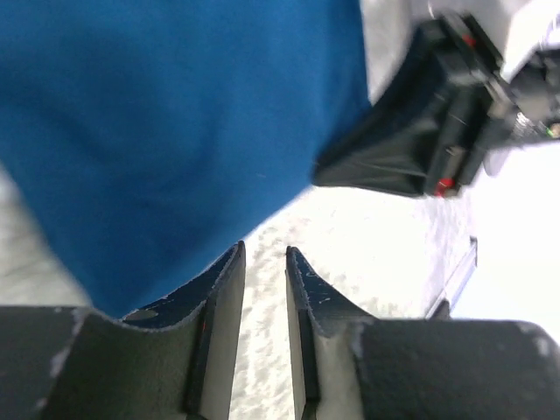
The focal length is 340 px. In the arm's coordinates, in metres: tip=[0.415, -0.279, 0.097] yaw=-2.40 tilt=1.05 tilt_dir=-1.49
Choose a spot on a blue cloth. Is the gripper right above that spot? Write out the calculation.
Blue cloth: at (164, 122)
Spot straight below the gripper: (186, 232)
Error right in the image ~ -0.012 m
Error up in the image ~ 0.059 m
Image right, in the arm's axes = (cos(yaw), sin(yaw)) = (cos(-2.40), sin(-2.40)) = (-0.737, -0.675)
Image up, in the arm's axes = (-sin(yaw), cos(yaw)) = (0.675, -0.737)
Move = error right * image right + error up * image up = -0.012 * (-0.737, -0.675) + 0.059 * (0.675, -0.737) = (0.049, -0.035) m
Target = tip + move = (0.415, -0.279) + (0.049, -0.035) = (0.464, -0.314) m
Length of the move = sqrt(0.049**2 + (-0.035)**2) = 0.060 m
Lined up (within 0.02 m)? 0.060 >= 0.02, so no
